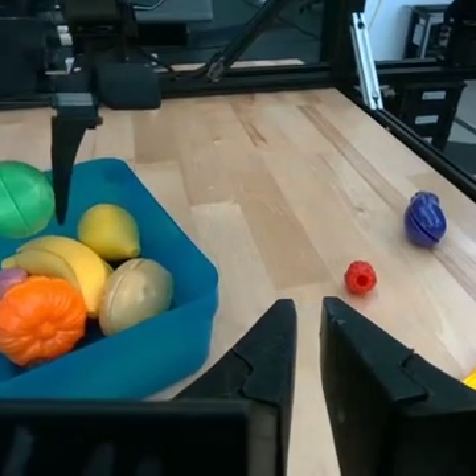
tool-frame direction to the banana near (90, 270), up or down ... down
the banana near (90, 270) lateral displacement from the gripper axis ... 13 cm to the left
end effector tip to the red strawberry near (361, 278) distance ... 21 cm
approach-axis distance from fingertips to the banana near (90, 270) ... 16 cm
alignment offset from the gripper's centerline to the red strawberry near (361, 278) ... 6 cm to the right and 7 cm down
